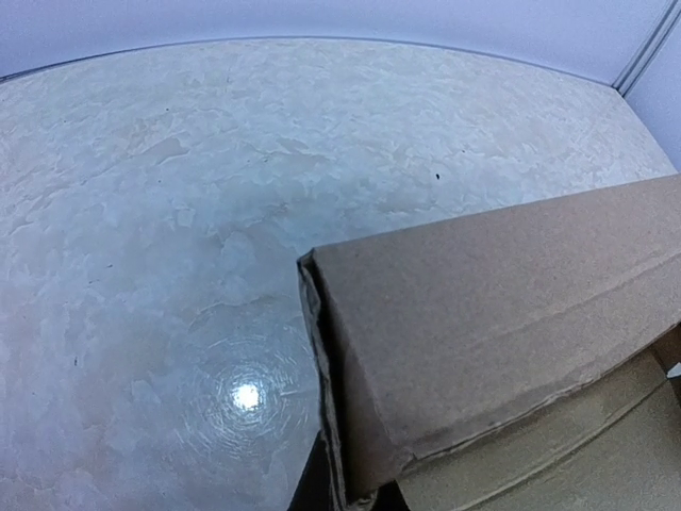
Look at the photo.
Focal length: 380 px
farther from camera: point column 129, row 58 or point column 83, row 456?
Point column 129, row 58

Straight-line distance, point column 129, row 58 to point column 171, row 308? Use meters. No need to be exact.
0.34 m

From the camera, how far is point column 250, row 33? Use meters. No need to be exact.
0.43 m

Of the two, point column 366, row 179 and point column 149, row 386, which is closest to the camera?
Point column 149, row 386

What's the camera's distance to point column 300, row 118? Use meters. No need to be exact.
0.34 m

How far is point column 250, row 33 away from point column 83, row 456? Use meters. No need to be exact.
0.49 m

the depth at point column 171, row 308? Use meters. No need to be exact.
0.23 m

